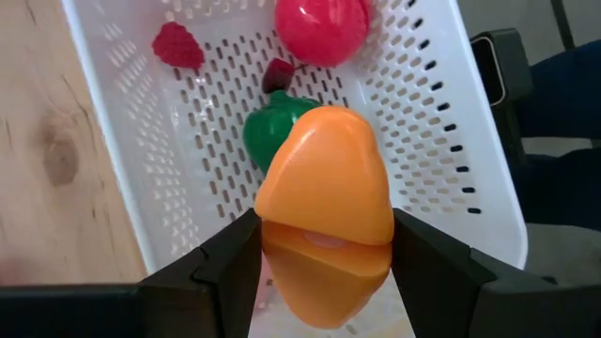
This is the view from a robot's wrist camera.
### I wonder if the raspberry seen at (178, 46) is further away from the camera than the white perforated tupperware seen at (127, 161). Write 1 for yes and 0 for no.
1

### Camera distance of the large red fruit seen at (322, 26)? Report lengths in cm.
16.3 cm

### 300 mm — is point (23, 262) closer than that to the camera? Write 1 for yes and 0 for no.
1

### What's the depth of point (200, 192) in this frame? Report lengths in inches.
7.4 in

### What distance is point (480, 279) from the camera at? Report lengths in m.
0.060 m

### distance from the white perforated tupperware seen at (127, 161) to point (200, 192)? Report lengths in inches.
3.4 in

